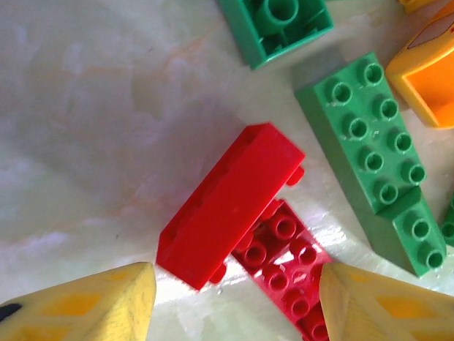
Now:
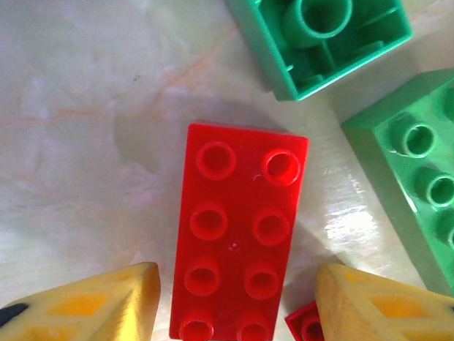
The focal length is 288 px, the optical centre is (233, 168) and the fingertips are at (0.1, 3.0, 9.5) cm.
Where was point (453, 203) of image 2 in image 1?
[366, 140]
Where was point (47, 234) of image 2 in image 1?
[69, 166]
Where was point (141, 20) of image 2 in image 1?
[157, 9]
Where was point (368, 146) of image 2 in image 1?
[312, 105]
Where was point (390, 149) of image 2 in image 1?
[325, 103]
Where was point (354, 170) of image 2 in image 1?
[305, 129]
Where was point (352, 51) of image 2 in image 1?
[300, 38]
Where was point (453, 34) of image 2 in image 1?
[363, 38]
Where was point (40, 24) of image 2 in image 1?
[83, 5]
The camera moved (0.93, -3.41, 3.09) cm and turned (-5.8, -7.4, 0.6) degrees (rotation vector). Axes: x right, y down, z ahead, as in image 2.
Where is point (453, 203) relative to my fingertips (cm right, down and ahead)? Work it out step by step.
Same point in image 1: (366, 140)
Lens distortion: small
Corrected for the turn = (366, 140) rotated by (5.8, 7.4, -0.6) degrees = (416, 105)
Shift in y = 105 - 203 = -98 px
Pixels from centre = 105 - 168 = -63 px
Depth = (focal length * move down - pixels from centre * move ahead) / shift = (288 * (-3.41) - (-63) * 3.09) / (-98) = (-982.08 - (-194.67)) / (-98) = -787.41 / (-98) = 8.0 cm
Right of the camera = (x - centre x) * depth / focal length = (453 - 233) * 8.0 / 288 = 6.1 cm
Down from the camera = (y - centre y) * depth / focal length = (203 - 168) * 8.0 / 288 = 1.0 cm
Offset = (right, down, depth) - fingertips = (6.1, 1.0, 8.0) - (0.1, 3.0, 9.5) = (6.0, -2.0, -1.5) cm
Between the fingers? no
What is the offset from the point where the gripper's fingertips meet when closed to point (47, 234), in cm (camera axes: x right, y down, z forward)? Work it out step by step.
Same point in image 1: (69, 166)
Lens distortion: small
Corrected for the turn = (69, 166) rotated by (5.8, 7.4, -0.6) degrees = (114, 139)
Shift in y = 139 - 234 = -95 px
Pixels from centre = 139 - 168 = -29 px
Depth = (focal length * move down - pixels from centre * move ahead) / shift = (288 * (-3.41) - (-29) * 3.09) / (-95) = (-982.08 - (-89.61)) / (-95) = -892.47 / (-95) = 9.4 cm
Right of the camera = (x - centre x) * depth / focal length = (47 - 233) * 9.4 / 288 = -6.1 cm
Down from the camera = (y - centre y) * depth / focal length = (234 - 168) * 9.4 / 288 = 2.2 cm
Offset = (right, down, depth) - fingertips = (-6.1, 2.2, 9.4) - (0.1, 3.0, 9.5) = (-6.2, -0.8, -0.1) cm
Between the fingers? no
